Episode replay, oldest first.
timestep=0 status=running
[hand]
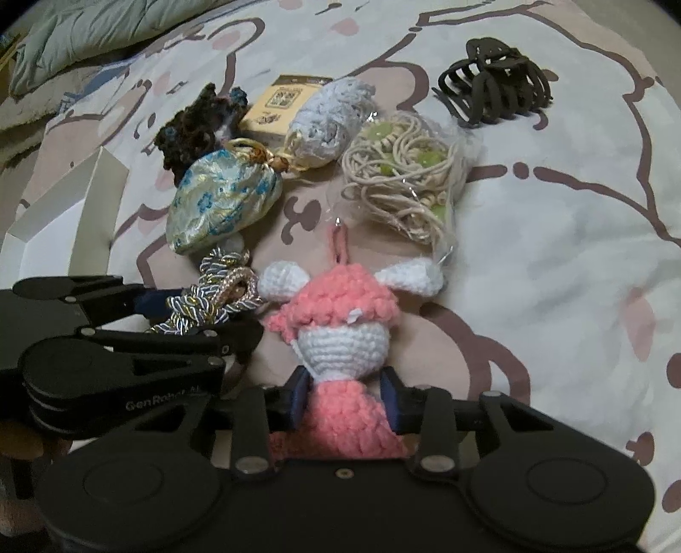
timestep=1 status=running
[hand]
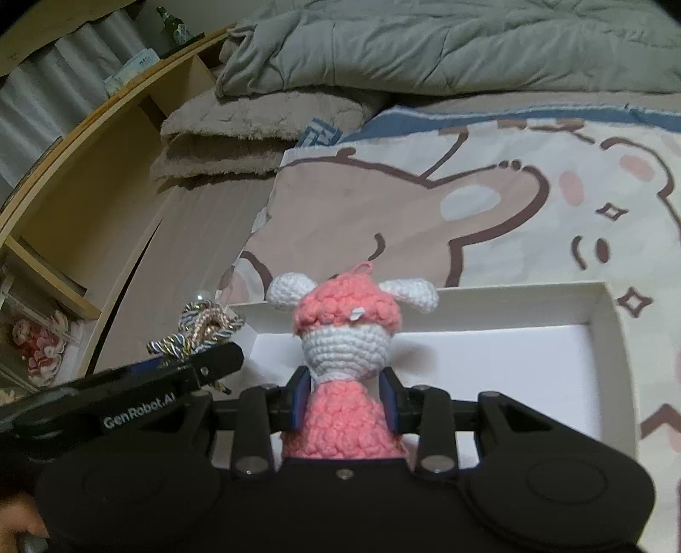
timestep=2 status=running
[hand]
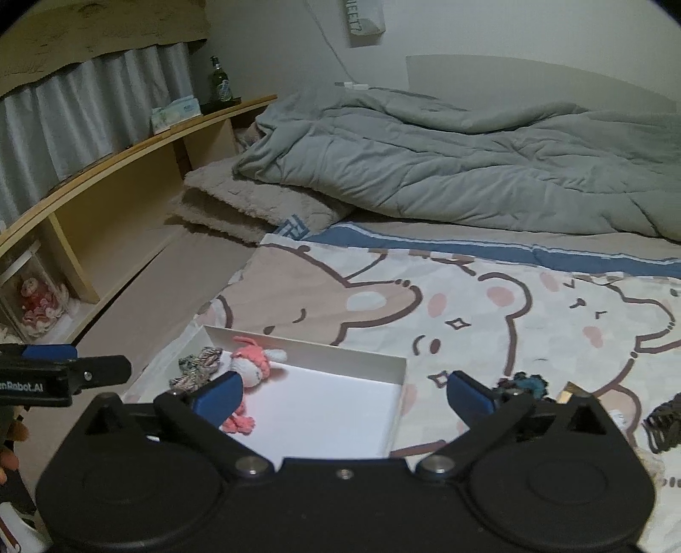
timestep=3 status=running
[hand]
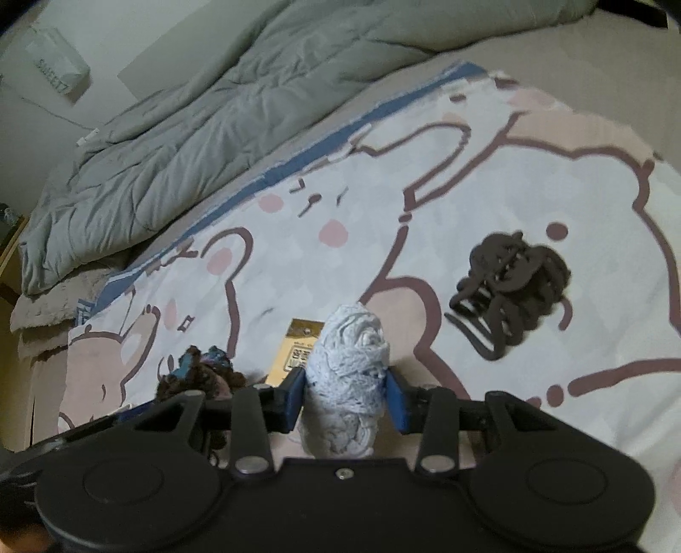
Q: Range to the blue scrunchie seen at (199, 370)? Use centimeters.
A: Depth: 20.2 cm.
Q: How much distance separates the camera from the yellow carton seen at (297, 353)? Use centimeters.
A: 24.2 cm.
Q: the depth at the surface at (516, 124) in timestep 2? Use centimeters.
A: The camera is 78.9 cm from the surface at (516, 124) in timestep 2.
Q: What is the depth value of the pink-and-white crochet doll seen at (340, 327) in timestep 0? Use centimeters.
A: Its depth is about 13.1 cm.
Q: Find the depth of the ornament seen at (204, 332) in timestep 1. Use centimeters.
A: Depth: 19.0 cm.
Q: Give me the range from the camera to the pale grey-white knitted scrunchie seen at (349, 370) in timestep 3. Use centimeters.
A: Roughly 12.5 cm.
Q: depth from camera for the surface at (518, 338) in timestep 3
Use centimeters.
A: Its depth is about 18.5 cm.
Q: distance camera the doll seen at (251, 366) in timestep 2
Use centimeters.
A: Approximately 38.2 cm.
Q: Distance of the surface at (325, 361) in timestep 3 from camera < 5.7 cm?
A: no
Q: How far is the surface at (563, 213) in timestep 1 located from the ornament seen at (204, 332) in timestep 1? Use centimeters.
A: The distance is about 31.6 cm.
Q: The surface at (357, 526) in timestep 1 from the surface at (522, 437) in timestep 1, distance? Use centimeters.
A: They're about 4.3 cm apart.
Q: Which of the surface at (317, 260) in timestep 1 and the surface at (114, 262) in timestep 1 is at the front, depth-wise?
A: The nearer one is the surface at (317, 260) in timestep 1.
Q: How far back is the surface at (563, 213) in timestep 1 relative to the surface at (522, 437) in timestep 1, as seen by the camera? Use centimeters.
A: 18.1 cm behind.
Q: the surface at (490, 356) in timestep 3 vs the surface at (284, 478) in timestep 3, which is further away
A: Looks like the surface at (490, 356) in timestep 3.
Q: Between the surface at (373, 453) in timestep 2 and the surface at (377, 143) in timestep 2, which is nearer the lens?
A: The surface at (373, 453) in timestep 2, I think.
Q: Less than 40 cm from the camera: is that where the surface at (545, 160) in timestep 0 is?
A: yes
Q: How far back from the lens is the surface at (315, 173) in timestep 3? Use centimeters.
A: Estimated at 40.1 cm.
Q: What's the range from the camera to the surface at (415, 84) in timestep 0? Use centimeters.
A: Depth: 21.7 cm.
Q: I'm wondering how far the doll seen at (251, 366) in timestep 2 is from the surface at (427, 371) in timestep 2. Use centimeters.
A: It's about 22.2 cm.
